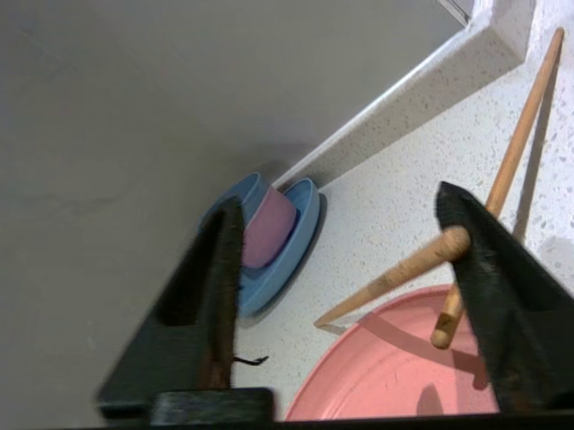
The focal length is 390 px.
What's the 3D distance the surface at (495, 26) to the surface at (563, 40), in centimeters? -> Around 4.5 cm.
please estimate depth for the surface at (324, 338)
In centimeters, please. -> Estimated at 28.8 cm.
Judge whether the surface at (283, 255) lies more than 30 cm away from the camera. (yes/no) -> Yes
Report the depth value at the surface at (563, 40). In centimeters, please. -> It's about 24.4 cm away.
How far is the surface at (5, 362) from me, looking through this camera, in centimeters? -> About 44.7 cm from the camera.
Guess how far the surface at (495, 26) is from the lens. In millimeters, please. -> About 266 mm from the camera.
